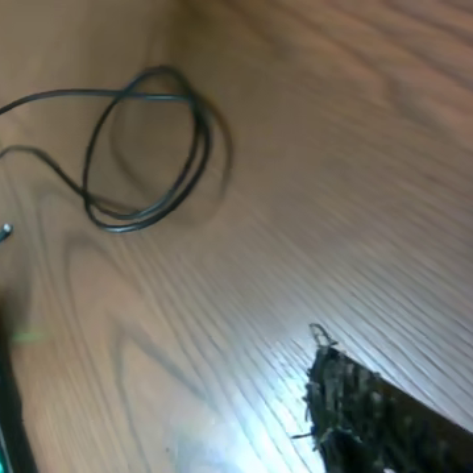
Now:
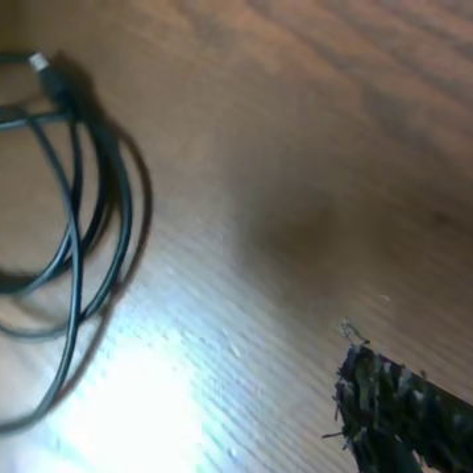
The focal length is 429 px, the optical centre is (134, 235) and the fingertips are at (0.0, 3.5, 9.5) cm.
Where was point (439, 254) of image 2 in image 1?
[426, 209]
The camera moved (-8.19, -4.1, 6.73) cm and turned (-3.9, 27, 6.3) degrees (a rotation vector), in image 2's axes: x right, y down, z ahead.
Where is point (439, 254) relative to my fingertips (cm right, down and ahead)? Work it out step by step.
In image 1: (426, 209)
Lens distortion: small
With the camera's turn undone = (426, 209) rotated by (3.9, -27, -6.3) degrees = (185, 169)
Disparity in x = 185 − 439 = -254 px
Pixels from centre = 185 − 134 = 51 px
Depth = (focal length × move right − pixels from centre × move ahead) ÷ disparity = (429 × (-8.19) − 51 × 6.73) ÷ (-254) = (-3513.51 − 343.23) ÷ (-254) = -3856.74 ÷ (-254) = 15.2 cm
Right of the camera = (x − centre x) × depth ÷ focal length = (439 − 134) × 15.2 ÷ 429 = 10.8 cm
Down from the camera = (y − centre y) × depth ÷ focal length = (254 − 235) × 15.2 ÷ 429 = 0.7 cm
From the fingertips = (right, down, depth) − fingertips = (10.8, 0.7, 15.2) − (0.0, 3.5, 9.5) = (10.8, -2.8, 5.7) cm
Between the fingers? no
